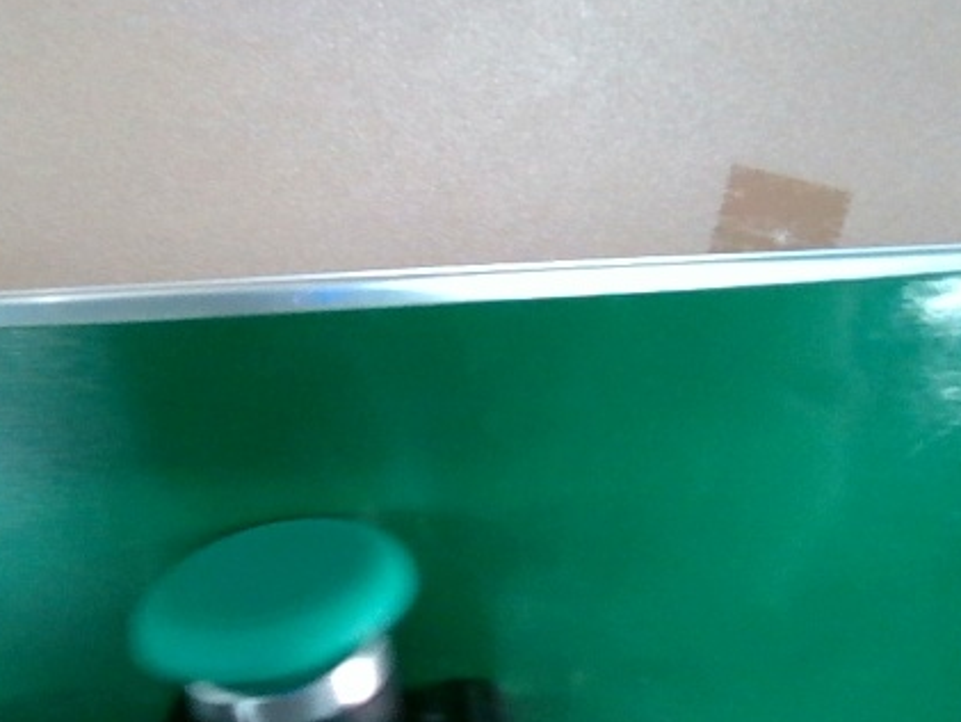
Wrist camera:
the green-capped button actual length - 45 mm.
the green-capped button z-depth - 133 mm.
